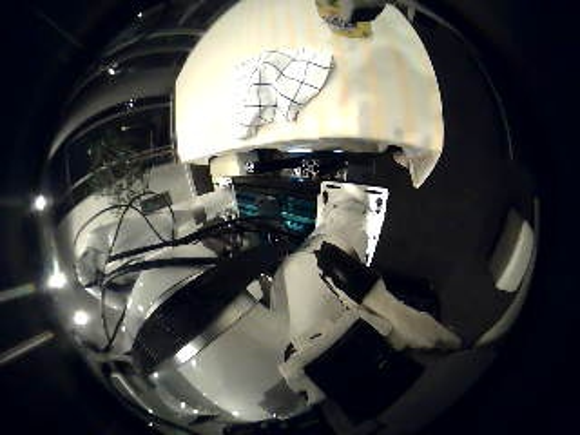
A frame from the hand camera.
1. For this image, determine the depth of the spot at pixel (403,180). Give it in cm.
66.5 centimetres.
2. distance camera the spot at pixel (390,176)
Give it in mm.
708 millimetres.
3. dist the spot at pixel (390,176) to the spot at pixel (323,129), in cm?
68.7 centimetres.
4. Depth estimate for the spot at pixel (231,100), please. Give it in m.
0.412 metres.
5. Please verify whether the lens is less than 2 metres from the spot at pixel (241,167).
Yep.
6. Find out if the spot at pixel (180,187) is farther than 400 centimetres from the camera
Nope.
